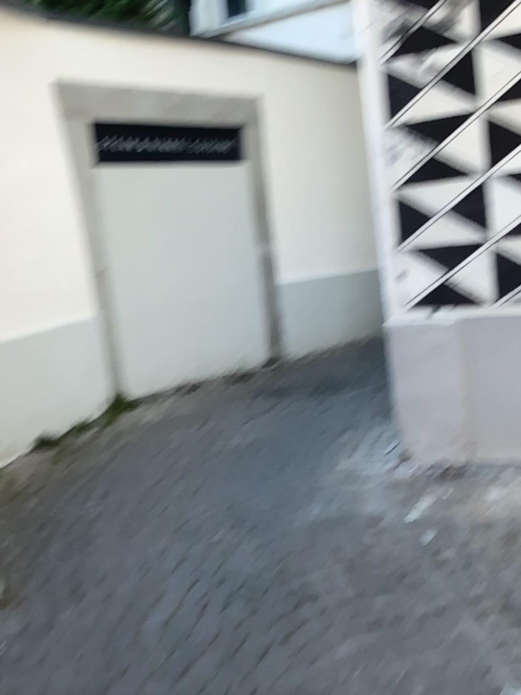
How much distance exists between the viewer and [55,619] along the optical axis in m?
2.60

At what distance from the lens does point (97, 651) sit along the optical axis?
2411 millimetres

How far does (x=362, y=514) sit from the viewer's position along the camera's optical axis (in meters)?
3.21

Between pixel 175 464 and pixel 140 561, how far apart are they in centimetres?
106

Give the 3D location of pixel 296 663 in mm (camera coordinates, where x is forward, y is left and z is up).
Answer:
(2274, -97, -848)

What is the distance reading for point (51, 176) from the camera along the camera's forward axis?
4982 mm

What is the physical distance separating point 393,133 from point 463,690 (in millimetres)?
2314

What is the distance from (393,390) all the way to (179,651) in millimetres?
1819

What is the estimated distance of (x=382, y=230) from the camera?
12.1 feet

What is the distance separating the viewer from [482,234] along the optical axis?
345 centimetres

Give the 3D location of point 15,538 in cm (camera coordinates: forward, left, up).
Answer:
(324, 93, -73)

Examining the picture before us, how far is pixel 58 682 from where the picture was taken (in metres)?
2.28

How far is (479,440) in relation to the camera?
143 inches

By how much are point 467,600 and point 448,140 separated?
187 cm

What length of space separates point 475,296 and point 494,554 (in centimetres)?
118

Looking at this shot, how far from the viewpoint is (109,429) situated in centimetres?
471

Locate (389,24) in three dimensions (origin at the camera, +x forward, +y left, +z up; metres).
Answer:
(3.49, -0.55, 1.37)

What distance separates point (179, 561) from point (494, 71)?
224 cm
